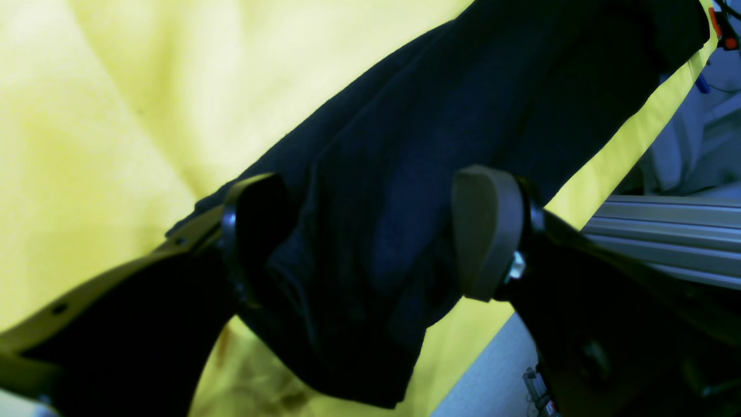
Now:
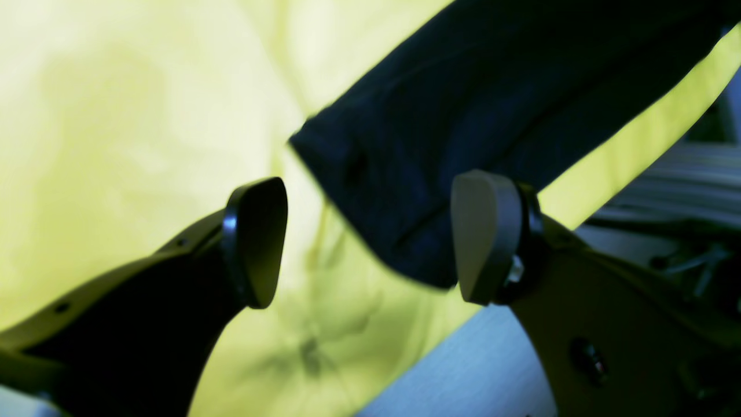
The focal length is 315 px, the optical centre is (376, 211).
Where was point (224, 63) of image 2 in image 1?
[74, 129]
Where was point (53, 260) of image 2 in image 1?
out of view
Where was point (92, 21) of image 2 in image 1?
out of view
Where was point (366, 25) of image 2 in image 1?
[281, 86]
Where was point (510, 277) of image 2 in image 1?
on the gripper
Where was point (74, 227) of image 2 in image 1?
out of view
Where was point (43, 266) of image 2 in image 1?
out of view
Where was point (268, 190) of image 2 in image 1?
on the gripper
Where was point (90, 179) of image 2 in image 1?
out of view
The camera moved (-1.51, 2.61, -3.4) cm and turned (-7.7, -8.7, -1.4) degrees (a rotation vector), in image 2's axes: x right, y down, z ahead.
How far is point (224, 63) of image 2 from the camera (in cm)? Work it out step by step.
Match in image 1: (74, 129)
Lens distortion: small
With the camera's turn undone = (74, 129) rotated by (7.7, 8.7, 1.4) degrees = (147, 89)
Disparity in x = 147 - 224 = -77 px
Pixels from centre = 147 - 376 = -229 px
Depth = (focal length * move right - pixels from centre * move ahead) / disparity = (315 * (-1.51) - (-229) * (-3.4)) / (-77) = (-475.65 - 778.6) / (-77) = -1254.25 / (-77) = 16.3 cm
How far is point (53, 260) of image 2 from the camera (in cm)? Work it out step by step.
Match in image 1: out of view, so can't triangulate
Depth by eye ~ 15.3 cm
